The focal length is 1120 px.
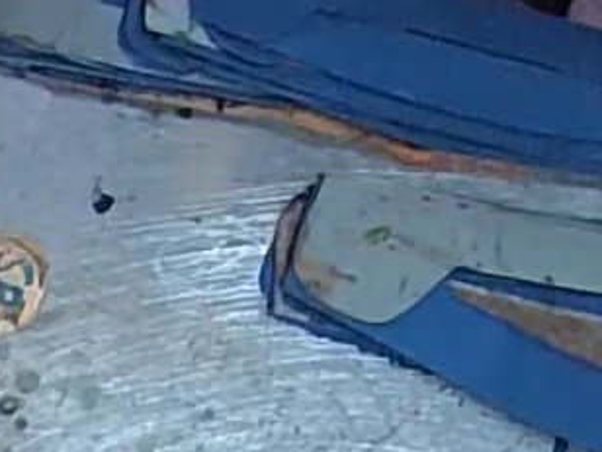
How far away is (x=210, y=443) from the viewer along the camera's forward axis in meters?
0.41

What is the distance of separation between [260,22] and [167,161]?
0.07m

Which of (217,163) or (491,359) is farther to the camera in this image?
(217,163)

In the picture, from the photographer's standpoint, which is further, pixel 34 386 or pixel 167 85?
pixel 167 85

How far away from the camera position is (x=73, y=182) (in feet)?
1.55

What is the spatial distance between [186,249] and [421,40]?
0.14m

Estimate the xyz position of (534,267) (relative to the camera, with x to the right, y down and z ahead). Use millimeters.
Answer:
(92, 16, 449)

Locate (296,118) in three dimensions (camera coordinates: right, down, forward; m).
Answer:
(-0.002, -0.048, 0.496)

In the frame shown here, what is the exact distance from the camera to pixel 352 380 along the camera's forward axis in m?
0.43

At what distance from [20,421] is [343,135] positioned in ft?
0.61

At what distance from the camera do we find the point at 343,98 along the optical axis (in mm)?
490

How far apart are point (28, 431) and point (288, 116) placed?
0.18m

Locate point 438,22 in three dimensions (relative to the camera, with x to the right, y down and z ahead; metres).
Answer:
(0.061, -0.090, 0.494)

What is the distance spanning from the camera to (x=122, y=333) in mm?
434

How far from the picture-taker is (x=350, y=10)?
1.596 ft

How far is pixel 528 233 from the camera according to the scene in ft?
1.50

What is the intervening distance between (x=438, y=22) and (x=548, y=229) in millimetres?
105

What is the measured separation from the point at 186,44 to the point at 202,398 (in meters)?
0.16

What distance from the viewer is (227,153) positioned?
0.49 m

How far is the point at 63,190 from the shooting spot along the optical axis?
1.534 feet

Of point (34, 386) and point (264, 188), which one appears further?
point (264, 188)
